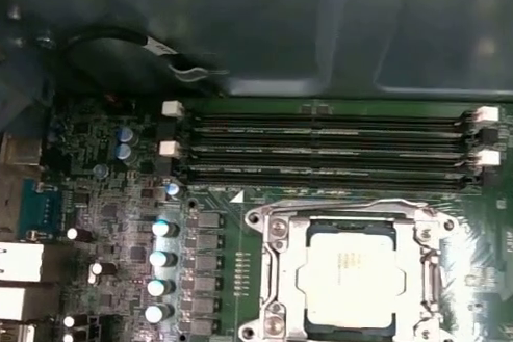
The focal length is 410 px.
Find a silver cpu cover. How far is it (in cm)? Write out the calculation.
Pixel: (348, 266)
Edge pixels: (262, 275), (439, 283)
Apparent span = √((439 − 262)² + (283 − 275)²) = 177 px
Actual span ≈ 8.3 cm
Depth = focal length × actual span / apparent span = 410 × 8.3 / 177 = 19.2 cm
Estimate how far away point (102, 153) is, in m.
0.21
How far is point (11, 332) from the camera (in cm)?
19.0
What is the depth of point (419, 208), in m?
0.20
